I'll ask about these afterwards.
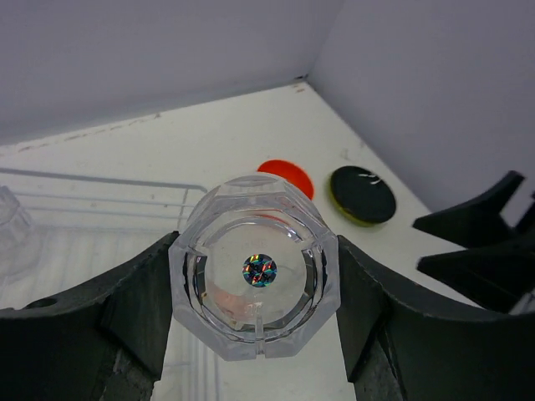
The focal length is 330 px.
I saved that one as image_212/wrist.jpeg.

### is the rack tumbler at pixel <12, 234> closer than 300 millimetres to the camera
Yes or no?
No

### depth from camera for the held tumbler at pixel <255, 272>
119 millimetres

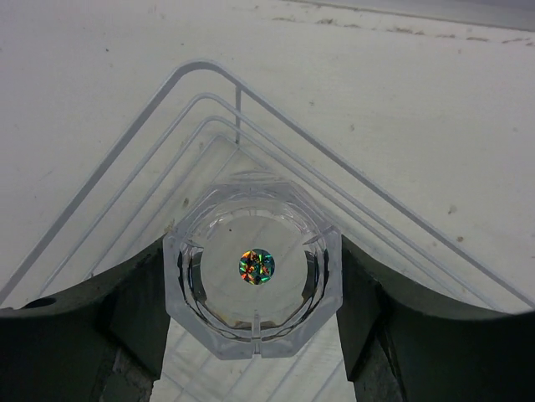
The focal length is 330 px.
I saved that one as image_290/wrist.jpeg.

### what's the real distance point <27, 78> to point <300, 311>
333 millimetres

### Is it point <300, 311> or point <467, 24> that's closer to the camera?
Point <300, 311>

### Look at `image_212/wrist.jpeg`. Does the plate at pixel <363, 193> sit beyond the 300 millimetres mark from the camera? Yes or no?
Yes

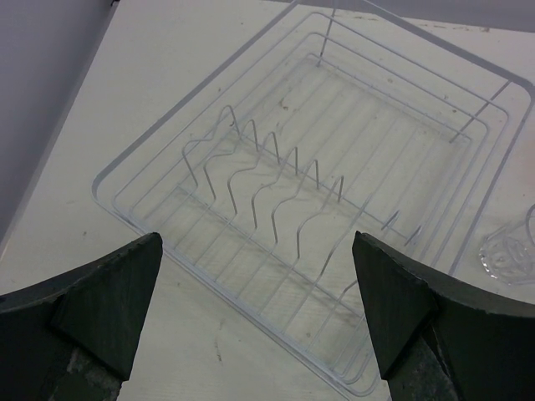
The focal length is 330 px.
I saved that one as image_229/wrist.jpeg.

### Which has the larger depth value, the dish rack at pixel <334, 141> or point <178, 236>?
The dish rack at pixel <334, 141>

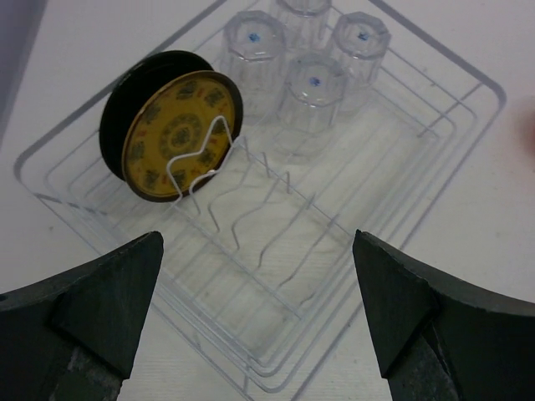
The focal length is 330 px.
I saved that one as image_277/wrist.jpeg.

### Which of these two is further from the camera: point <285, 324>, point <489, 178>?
Point <489, 178>

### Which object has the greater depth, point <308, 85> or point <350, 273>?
Point <350, 273>

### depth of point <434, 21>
521 millimetres

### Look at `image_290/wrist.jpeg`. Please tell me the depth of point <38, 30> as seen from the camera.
303 millimetres

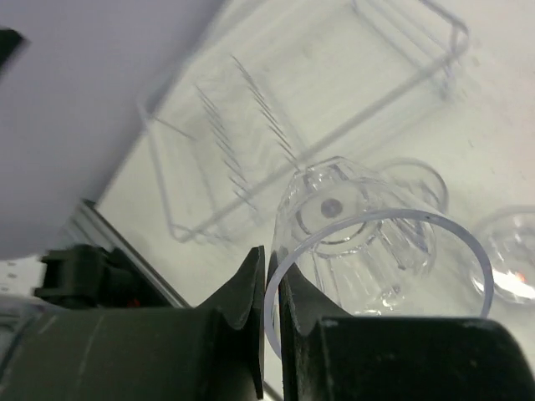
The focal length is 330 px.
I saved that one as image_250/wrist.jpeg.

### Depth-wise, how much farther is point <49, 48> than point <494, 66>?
179 millimetres

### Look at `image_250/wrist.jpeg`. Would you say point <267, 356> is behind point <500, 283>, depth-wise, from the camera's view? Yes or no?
Yes

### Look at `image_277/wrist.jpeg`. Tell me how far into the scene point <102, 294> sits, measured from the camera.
96 millimetres

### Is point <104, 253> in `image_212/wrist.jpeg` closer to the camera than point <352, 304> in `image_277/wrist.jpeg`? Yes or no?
No

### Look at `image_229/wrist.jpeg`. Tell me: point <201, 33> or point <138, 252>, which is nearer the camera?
Point <138, 252>

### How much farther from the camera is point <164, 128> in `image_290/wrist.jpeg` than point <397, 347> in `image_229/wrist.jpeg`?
200 millimetres

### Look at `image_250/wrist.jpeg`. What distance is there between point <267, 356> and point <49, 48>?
634 millimetres

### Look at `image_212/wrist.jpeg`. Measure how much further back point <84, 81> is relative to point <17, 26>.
115 millimetres

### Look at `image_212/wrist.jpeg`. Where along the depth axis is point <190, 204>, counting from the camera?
556 millimetres

